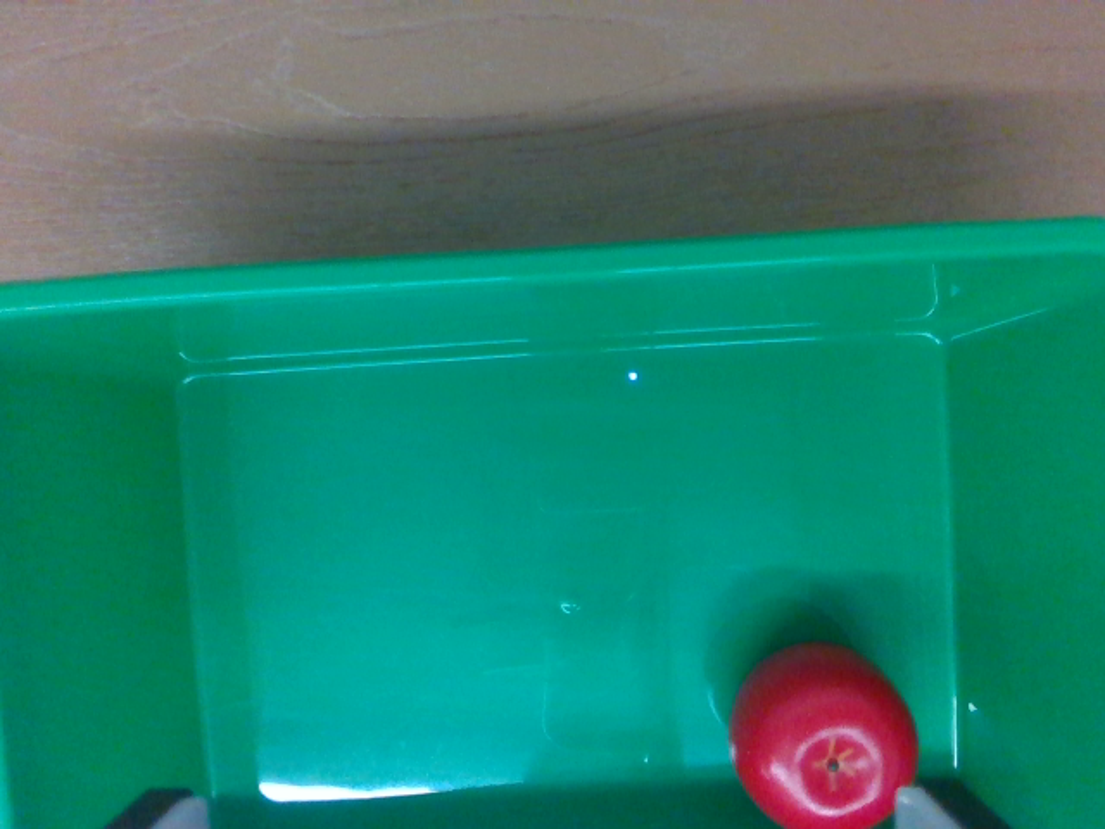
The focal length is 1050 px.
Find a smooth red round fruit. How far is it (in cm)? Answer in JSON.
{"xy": [822, 733], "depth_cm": 41.2}
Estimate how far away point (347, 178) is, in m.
0.469
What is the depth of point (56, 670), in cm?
37.6
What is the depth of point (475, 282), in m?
0.336
